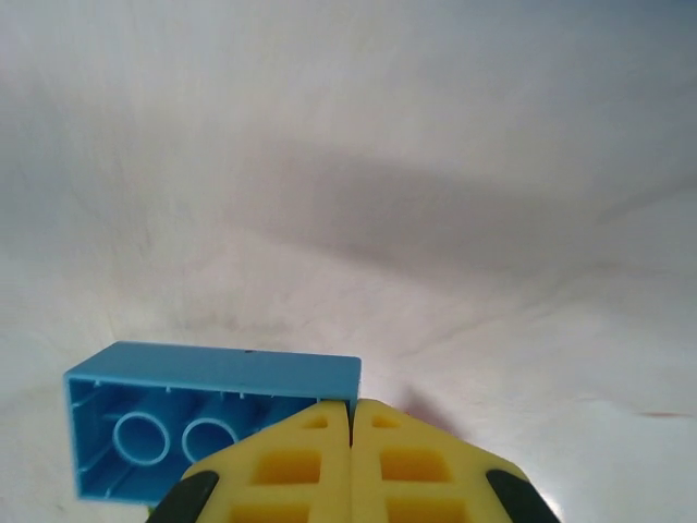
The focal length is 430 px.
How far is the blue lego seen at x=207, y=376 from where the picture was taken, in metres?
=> 0.096 m
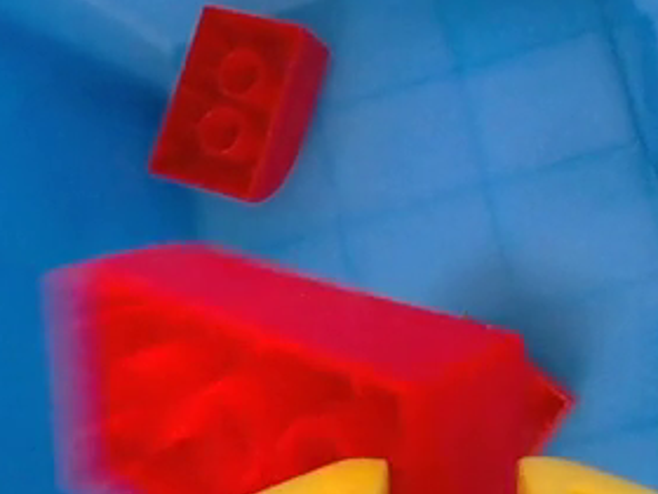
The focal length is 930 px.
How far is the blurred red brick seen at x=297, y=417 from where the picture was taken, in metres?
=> 0.108 m
